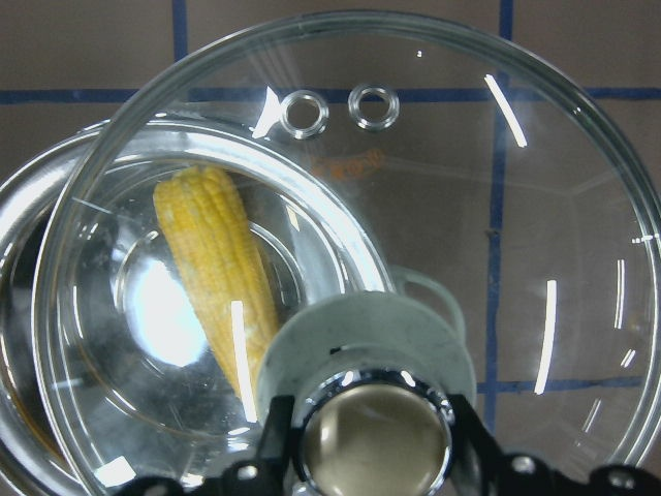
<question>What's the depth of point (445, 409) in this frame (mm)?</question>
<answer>127</answer>
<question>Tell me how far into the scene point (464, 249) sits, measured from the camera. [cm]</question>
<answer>38.1</answer>
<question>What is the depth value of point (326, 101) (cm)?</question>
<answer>35.9</answer>
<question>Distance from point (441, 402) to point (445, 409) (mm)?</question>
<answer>2</answer>
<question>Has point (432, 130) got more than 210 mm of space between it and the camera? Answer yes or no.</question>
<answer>Yes</answer>
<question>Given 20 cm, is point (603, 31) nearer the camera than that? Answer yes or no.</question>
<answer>No</answer>
